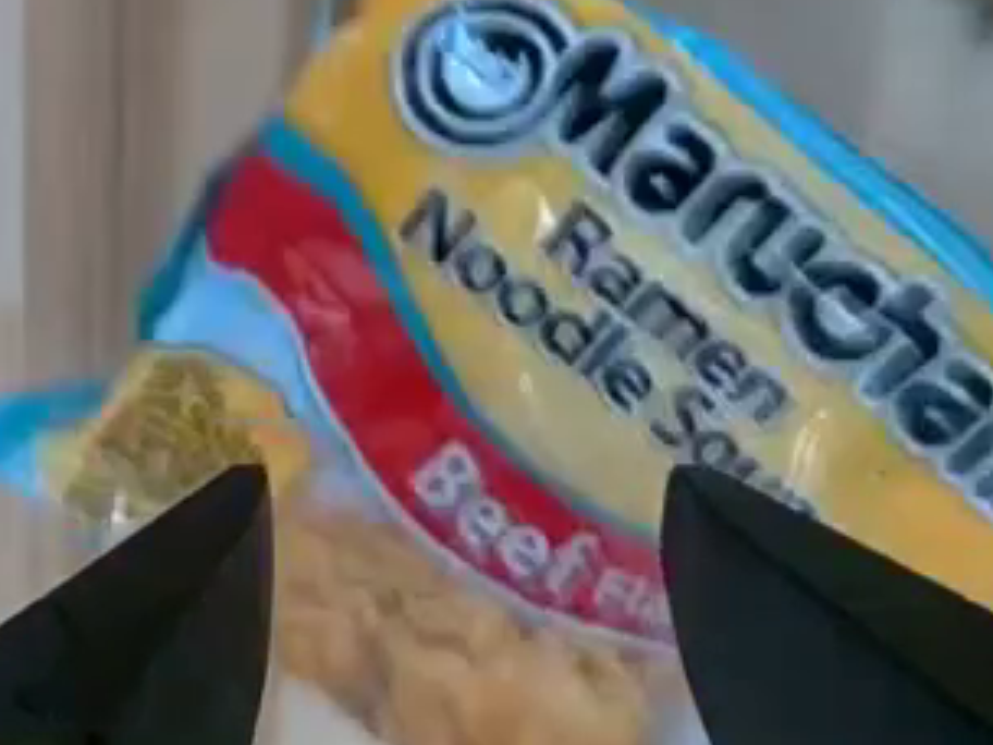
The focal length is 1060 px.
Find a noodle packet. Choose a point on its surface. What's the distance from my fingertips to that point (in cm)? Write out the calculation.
Where the fingertips would meet: pixel (484, 516), depth: about 10.9 cm
Noodle packet: pixel (547, 276), depth: about 12.2 cm
Forward = object depth - fingertip depth = 12.2 - 10.9 = 1.3 cm
Right of the fingertips: about 0.8 cm
Down from the fingertips: about -2.5 cm
Distance = sqrt(forward^2 + right^2 + down^2) = sqrt(1.3^2 + 0.8^2 + (-2.5)^2) = 2.9 cm
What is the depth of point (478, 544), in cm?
13.0
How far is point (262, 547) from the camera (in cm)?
9.3
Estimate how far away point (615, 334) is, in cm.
12.2
